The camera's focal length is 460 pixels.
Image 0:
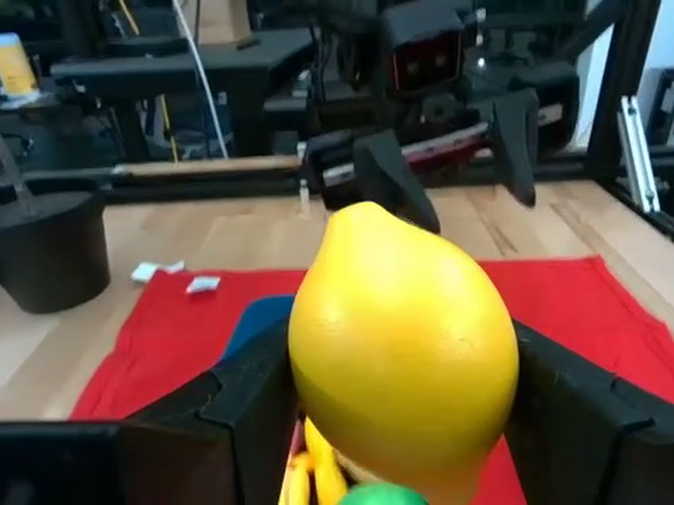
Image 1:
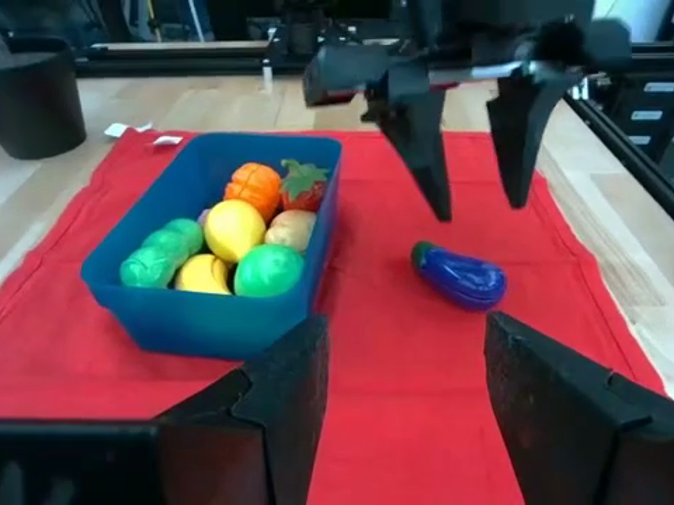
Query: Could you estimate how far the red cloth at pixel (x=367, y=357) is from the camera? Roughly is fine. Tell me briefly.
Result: Looks like 274 millimetres.
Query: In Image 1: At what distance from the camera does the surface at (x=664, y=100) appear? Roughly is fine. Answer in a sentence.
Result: It's 673 millimetres away.
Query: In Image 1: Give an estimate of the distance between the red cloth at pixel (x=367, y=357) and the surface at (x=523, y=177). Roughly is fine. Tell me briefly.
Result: About 143 millimetres, straight-line.
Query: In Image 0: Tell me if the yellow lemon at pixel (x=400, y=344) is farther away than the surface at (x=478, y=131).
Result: no
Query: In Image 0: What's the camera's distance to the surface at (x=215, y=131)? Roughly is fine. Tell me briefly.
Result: Looks like 935 millimetres.
